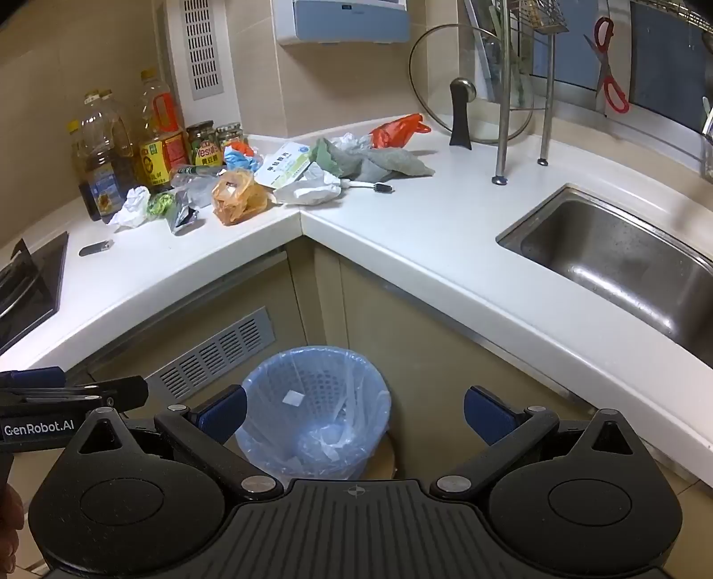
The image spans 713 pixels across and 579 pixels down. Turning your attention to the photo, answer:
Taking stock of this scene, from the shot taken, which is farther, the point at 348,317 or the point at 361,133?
the point at 361,133

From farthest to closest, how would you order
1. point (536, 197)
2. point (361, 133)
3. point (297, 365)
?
point (361, 133) → point (297, 365) → point (536, 197)

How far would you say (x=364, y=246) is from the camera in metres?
0.385

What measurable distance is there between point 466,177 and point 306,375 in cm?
46.2

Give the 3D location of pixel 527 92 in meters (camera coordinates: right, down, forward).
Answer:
(0.441, -0.533, 0.626)

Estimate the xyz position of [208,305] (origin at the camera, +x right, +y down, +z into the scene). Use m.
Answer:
(-0.205, 0.001, 0.447)

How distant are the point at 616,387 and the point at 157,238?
0.604 meters

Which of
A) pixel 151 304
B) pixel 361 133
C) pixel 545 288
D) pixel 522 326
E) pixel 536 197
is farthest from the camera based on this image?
pixel 361 133

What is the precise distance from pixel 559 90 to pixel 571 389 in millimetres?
772

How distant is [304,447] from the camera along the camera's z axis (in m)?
0.638

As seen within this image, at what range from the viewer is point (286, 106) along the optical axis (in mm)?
568

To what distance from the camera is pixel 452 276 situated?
0.323 meters

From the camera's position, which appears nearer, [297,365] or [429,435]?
[429,435]

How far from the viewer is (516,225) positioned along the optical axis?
0.407m

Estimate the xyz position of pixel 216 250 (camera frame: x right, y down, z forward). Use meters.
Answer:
(-0.172, -0.069, 0.396)

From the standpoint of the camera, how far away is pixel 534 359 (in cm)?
27.1

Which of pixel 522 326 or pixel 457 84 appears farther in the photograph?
pixel 457 84

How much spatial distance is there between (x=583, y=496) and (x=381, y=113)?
85.4 centimetres

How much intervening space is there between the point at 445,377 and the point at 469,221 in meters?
0.208

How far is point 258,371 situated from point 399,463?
36.9cm

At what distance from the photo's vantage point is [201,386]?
498 millimetres

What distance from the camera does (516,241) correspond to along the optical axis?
1.287 feet

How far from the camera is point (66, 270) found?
42.6 cm
